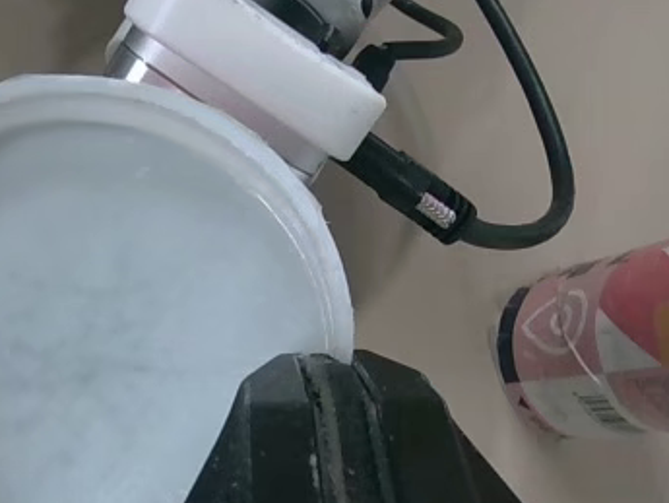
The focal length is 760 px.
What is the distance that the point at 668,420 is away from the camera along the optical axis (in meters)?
0.241

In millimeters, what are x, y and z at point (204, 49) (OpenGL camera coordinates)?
(-23, 35, -133)

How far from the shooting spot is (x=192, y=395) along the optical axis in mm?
106

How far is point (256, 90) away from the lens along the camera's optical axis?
138mm

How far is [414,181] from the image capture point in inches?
6.83

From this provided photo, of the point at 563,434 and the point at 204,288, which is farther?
the point at 563,434

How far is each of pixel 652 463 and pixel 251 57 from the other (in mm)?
246

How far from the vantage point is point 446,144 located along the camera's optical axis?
0.293m

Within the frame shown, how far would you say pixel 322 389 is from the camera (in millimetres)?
77

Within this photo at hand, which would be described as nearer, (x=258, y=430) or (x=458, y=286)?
(x=258, y=430)

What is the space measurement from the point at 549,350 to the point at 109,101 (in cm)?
21.1

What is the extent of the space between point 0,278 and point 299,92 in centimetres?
6.4

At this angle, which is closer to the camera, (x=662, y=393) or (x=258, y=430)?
(x=258, y=430)

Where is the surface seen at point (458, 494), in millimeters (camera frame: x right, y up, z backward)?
(11, -21, -65)

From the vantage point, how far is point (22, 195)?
0.329ft

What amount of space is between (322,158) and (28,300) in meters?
0.066

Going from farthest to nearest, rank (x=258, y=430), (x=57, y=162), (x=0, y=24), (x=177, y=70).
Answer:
(x=0, y=24), (x=177, y=70), (x=57, y=162), (x=258, y=430)

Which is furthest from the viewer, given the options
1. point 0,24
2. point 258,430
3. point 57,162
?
point 0,24

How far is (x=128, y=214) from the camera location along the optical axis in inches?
4.13

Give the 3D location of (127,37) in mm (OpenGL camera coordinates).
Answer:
(-37, 38, -136)

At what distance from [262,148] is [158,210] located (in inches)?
0.71

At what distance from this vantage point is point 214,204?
10.4 cm

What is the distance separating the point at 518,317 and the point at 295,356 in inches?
8.57
